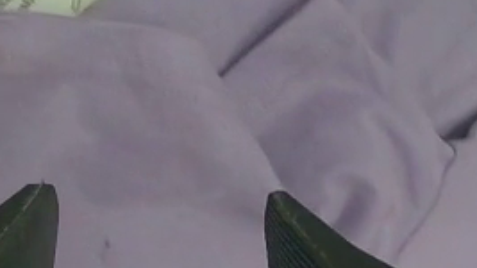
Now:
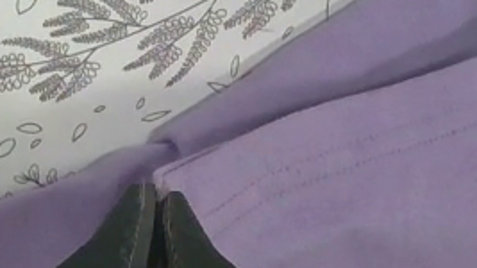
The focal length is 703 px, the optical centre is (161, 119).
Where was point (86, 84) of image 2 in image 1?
out of view
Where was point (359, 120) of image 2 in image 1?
[201, 51]
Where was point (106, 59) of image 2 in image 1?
out of view
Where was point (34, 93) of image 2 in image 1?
out of view
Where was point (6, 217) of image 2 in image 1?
out of view
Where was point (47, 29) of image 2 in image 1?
out of view
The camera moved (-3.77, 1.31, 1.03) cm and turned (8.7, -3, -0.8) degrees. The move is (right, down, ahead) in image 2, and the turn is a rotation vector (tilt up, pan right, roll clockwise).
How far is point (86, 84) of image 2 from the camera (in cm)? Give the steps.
Same point in image 1: out of view, so can't triangulate
Estimated depth ≈ 20.4 cm
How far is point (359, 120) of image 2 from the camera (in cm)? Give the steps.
Same point in image 1: (201, 51)
Lens distortion: small
With the camera's turn undone = (201, 51) rotated by (-8.7, 3, 0.8) degrees = (238, 159)
Disparity in x = 238 − 359 = -121 px
Pixels from centre = 238 − 161 = 77 px
Depth = (focal length × move right − pixels from centre × move ahead) / disparity = (703 × (-3.77) − 77 × 1.03) / (-121) = (-2650.31 − 79.31) / (-121) = -2729.62 / (-121) = 22.6 cm
